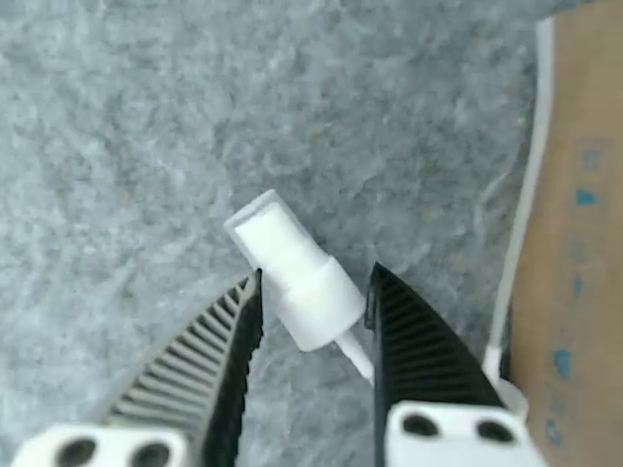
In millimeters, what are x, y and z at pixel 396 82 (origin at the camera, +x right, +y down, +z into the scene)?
(26, -42, 124)

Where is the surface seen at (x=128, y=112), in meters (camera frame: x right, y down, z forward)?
(-0.048, -0.032, 0.122)

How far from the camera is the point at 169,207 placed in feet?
0.421

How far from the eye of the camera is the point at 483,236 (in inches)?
5.38

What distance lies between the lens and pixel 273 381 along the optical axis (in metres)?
0.132

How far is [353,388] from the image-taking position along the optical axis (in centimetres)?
13.6

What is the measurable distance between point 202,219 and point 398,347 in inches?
2.63

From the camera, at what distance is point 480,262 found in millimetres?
139

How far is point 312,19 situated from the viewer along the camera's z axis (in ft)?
0.392

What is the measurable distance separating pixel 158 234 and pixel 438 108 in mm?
89

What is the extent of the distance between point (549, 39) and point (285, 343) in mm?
112

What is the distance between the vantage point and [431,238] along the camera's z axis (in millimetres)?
136

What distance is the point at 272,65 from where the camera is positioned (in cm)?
12.1

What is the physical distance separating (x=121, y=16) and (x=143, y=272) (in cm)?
7.1

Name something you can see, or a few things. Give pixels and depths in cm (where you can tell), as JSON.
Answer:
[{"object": "cardboard box", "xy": [574, 244]}, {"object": "table", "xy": [147, 117], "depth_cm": 12.2}]
